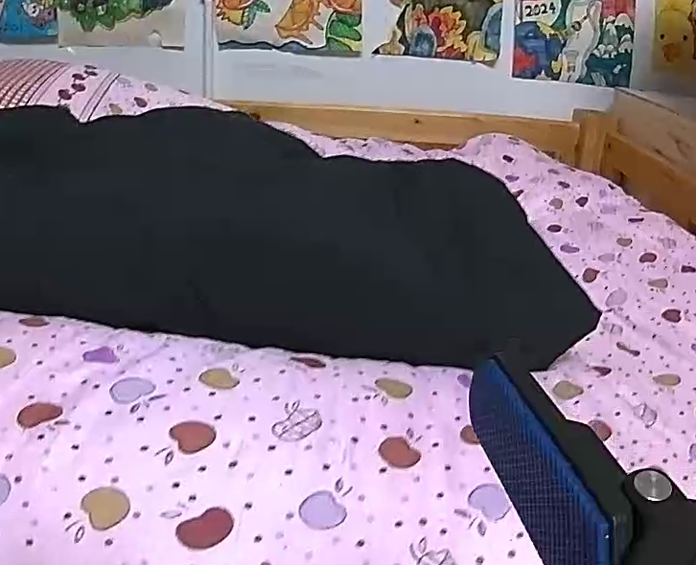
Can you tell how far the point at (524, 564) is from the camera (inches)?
8 inches
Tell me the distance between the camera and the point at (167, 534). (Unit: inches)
8 inches
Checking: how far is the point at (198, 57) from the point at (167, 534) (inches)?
38 inches
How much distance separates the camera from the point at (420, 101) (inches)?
41 inches
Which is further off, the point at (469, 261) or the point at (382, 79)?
the point at (382, 79)
